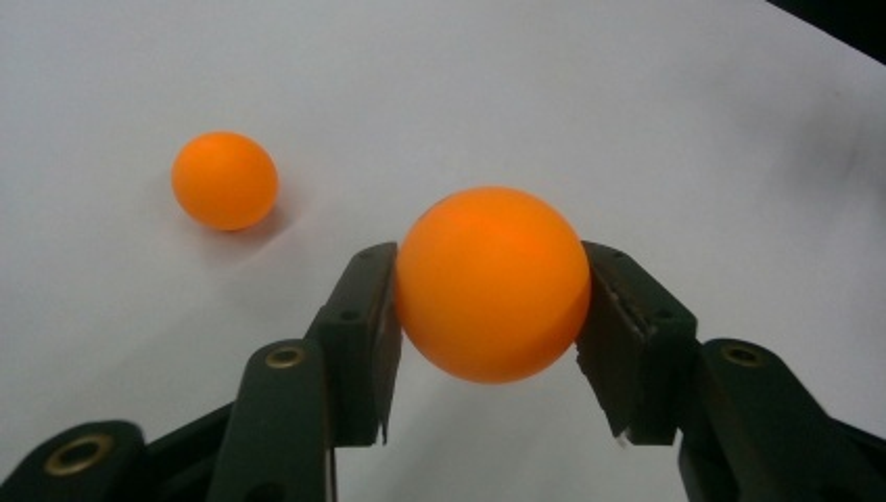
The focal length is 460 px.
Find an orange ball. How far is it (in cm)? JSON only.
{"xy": [494, 268], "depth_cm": 6.8}
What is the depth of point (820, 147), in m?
0.312
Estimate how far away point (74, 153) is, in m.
0.202
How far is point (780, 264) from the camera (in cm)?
25.0
